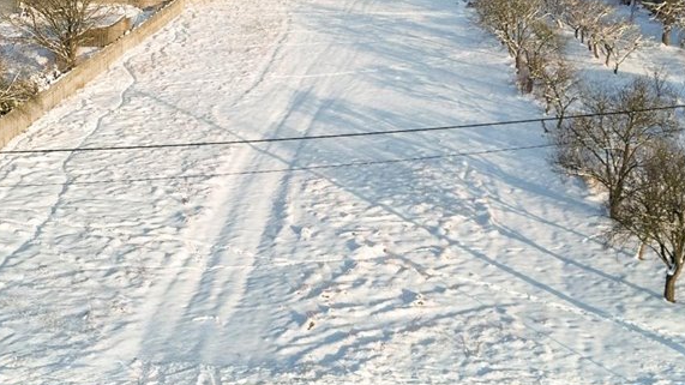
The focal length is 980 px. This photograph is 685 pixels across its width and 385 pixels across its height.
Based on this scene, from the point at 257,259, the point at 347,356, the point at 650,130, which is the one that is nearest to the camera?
the point at 347,356

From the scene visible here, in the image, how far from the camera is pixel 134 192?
96.5ft

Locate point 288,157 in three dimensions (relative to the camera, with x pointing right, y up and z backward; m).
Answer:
(-1.81, 1.17, -32.66)

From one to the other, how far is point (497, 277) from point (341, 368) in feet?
20.0

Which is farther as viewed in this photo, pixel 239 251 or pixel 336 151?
pixel 336 151

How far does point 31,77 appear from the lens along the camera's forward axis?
4120cm

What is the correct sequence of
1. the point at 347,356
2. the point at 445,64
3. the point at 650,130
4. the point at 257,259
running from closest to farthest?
the point at 347,356 → the point at 257,259 → the point at 650,130 → the point at 445,64

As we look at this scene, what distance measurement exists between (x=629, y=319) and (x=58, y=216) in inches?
607

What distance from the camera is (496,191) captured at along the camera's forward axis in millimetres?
29013

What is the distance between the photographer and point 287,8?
2359 inches

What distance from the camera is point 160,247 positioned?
83.5ft

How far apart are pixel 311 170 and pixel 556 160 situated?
7661 millimetres

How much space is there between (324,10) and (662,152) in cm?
3827

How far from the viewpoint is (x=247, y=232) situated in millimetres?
26673

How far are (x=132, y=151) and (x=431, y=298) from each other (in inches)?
568

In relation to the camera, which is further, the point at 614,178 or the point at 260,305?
the point at 614,178

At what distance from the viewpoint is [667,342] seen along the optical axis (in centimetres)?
2070

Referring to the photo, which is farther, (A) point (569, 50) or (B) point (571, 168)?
(A) point (569, 50)

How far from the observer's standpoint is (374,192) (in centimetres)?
2917

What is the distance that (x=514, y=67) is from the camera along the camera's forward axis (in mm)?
43677

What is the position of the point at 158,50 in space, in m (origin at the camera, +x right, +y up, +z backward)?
(-9.14, 7.05, -48.22)

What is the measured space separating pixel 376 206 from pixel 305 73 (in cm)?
1661

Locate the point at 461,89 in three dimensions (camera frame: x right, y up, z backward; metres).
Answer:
(4.82, 4.22, -40.01)
